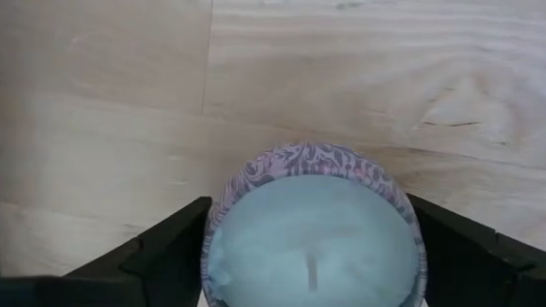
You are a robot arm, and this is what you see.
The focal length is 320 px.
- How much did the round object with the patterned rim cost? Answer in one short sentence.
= I can't tell its price from the photo.
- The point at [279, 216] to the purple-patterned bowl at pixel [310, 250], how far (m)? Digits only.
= 0.011
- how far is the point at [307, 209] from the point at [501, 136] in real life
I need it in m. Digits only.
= 0.078
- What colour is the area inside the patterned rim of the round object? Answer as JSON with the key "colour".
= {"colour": "light blue"}
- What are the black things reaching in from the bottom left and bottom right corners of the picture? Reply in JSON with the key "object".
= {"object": "gripper fingers"}
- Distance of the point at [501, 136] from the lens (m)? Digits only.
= 0.103
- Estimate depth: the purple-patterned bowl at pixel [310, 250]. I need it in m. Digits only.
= 0.071
